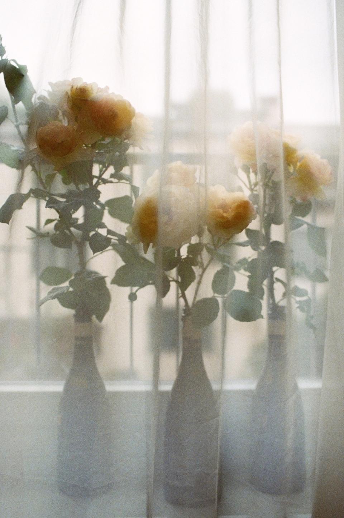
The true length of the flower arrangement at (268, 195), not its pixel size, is 0.294 metres.
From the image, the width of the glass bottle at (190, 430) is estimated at 0.083 metres.
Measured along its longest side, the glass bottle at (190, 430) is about 0.300 metres.
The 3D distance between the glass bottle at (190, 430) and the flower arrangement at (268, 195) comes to 0.403 metres.
